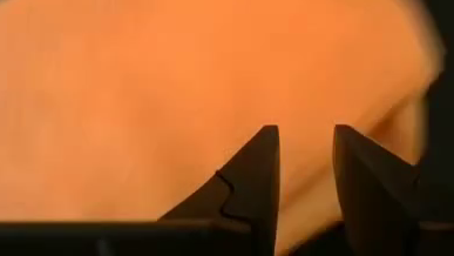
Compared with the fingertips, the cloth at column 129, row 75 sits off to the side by 2.6 inches left.
